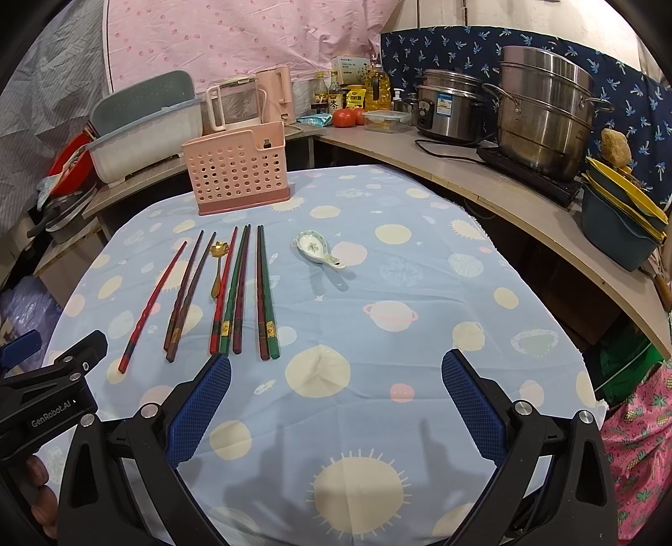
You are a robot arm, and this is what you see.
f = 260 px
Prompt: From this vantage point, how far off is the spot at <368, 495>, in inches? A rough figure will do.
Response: 5in.

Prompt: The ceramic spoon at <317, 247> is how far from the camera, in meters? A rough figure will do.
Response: 0.34m.

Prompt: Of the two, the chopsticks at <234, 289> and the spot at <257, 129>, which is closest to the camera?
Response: The chopsticks at <234, 289>.

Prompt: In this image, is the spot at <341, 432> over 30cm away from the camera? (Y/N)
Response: N.

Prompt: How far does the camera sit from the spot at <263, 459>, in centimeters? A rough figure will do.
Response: 15cm.

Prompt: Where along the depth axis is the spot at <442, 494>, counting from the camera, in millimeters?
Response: 126mm.

